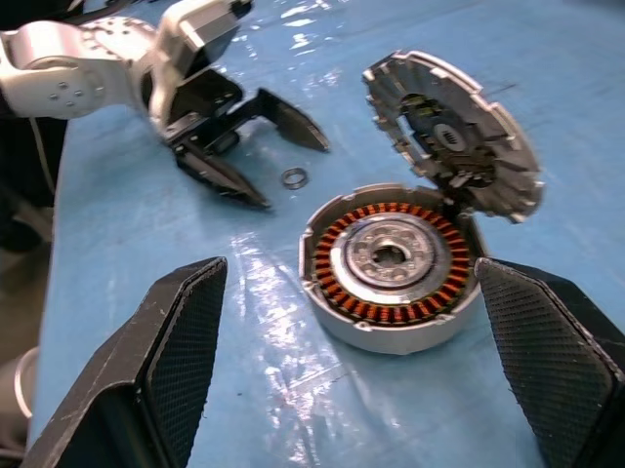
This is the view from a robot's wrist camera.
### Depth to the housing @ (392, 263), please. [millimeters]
Roughly 200 mm.

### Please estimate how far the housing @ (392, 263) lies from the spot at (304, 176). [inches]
Roughly 4.5 in.

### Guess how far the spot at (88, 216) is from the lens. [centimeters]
Roughly 30.3 cm.

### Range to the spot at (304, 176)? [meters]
Roughly 0.288 m.

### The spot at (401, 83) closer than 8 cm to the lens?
No.

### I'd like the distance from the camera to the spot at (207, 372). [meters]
Roughly 0.085 m.

